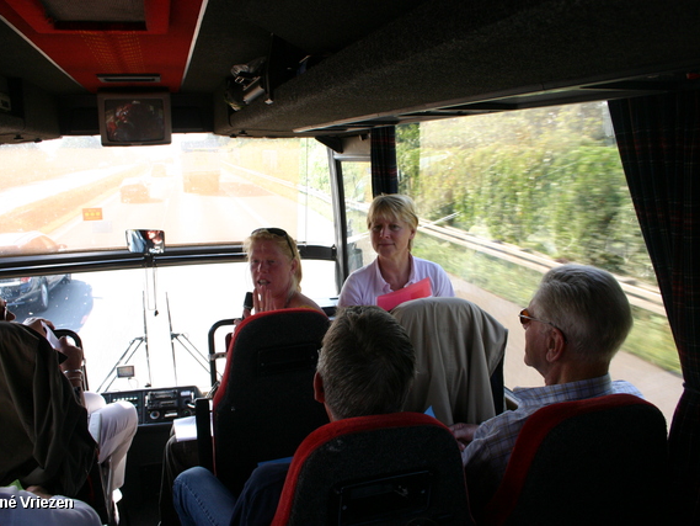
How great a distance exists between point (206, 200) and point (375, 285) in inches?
106

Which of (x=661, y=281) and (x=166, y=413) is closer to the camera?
(x=661, y=281)

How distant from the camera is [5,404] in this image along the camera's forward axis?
85.4 inches

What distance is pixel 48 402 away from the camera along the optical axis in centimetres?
217

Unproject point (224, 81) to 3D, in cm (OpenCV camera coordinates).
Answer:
(-93, -134, 385)

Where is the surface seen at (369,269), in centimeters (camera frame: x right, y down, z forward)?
(11, 4, 298)

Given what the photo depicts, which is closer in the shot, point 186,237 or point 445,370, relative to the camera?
point 445,370

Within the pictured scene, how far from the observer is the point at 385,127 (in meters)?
3.81

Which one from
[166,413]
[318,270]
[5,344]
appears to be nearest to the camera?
[5,344]

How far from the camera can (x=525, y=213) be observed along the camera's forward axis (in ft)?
8.36

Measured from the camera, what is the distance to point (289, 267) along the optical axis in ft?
9.34

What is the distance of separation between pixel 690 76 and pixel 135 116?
12.0 ft

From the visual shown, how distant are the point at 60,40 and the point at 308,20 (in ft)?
4.54

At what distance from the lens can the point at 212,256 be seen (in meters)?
5.12

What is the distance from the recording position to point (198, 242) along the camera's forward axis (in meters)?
5.14

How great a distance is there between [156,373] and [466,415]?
3974 millimetres

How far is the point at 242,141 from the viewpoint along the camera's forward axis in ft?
16.0

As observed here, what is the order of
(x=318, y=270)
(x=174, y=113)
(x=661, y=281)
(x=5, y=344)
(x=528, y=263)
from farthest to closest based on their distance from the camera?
(x=318, y=270) > (x=174, y=113) > (x=528, y=263) > (x=5, y=344) > (x=661, y=281)

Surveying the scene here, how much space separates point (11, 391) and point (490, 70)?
2170mm

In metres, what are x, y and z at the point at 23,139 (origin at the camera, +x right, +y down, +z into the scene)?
(-2.62, -0.99, 4.17)

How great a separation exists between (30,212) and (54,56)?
2.15 metres

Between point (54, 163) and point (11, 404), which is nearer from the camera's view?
point (11, 404)

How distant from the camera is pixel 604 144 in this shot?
2088mm
